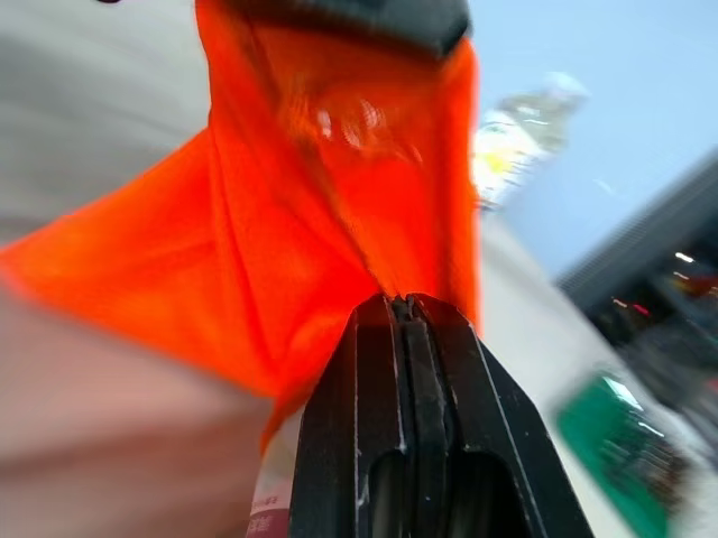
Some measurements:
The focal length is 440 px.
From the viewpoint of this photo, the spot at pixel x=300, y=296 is 115 mm away.
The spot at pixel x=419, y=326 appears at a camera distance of 76 mm.
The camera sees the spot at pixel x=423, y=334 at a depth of 74 mm.
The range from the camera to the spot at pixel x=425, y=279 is 96 mm.
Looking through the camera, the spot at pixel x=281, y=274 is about 111 mm away.
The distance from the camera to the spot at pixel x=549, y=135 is 382 mm.
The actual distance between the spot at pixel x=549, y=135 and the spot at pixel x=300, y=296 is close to 347 mm.
